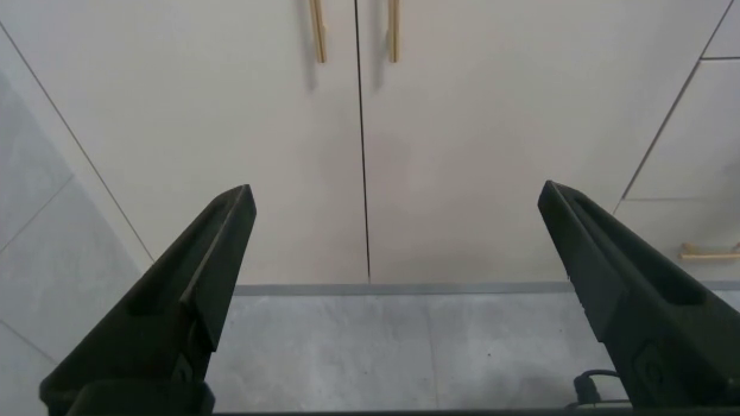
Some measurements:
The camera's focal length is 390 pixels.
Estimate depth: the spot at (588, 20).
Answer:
42.7 cm
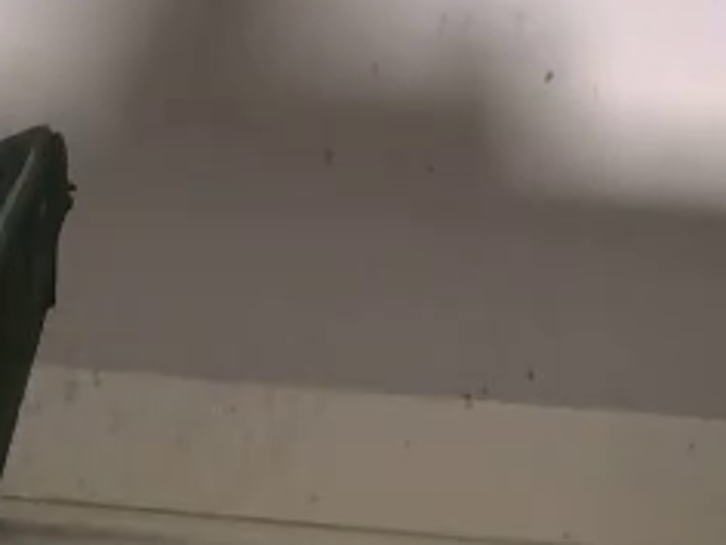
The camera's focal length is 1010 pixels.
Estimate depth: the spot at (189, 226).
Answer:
28.0 cm
